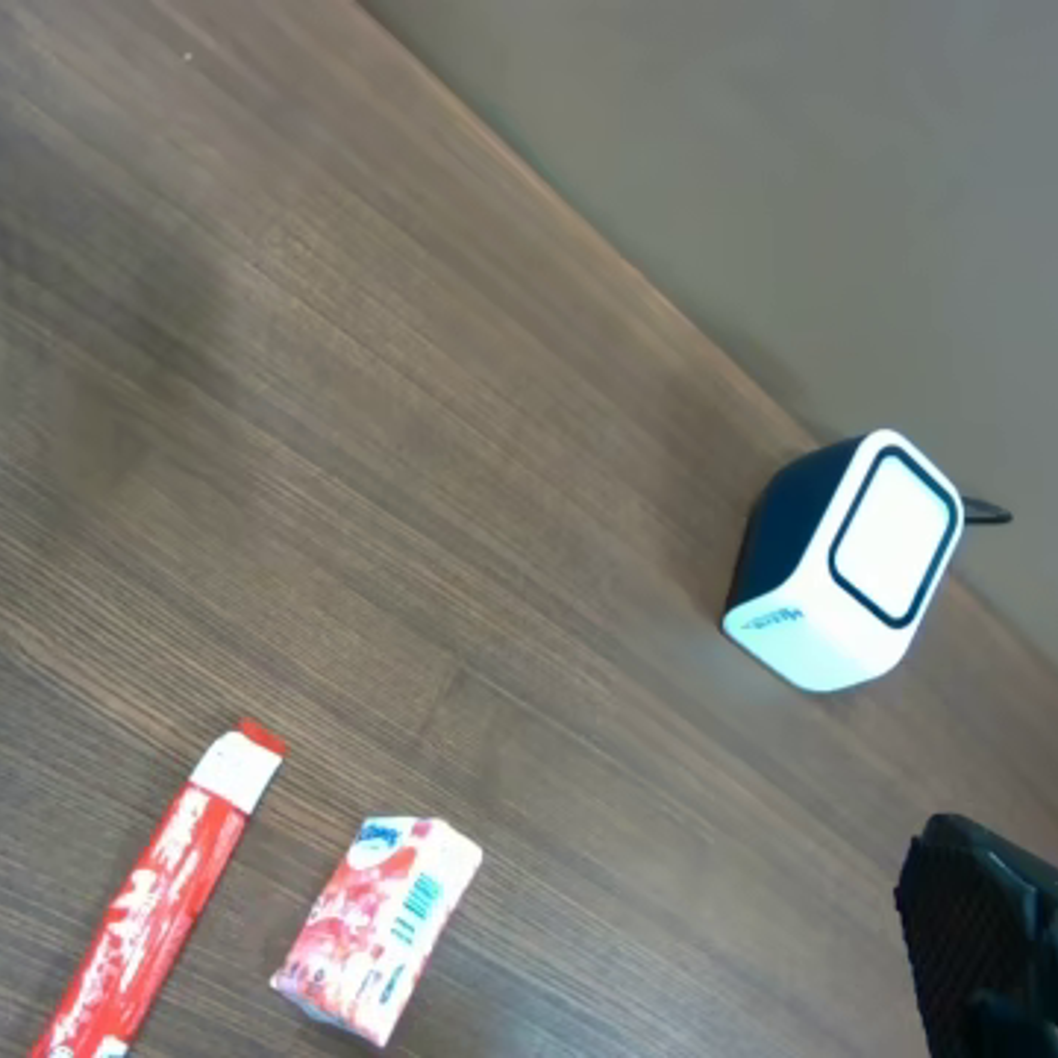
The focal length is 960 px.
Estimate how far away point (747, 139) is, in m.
0.485
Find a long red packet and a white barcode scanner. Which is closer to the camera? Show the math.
Long red packet: pixel (174, 877), depth: about 33.3 cm
White barcode scanner: pixel (853, 530), depth: about 49.1 cm
Depths: 33.3 < 49.1
Closer: long red packet
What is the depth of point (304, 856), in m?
0.368
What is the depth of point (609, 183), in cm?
53.7
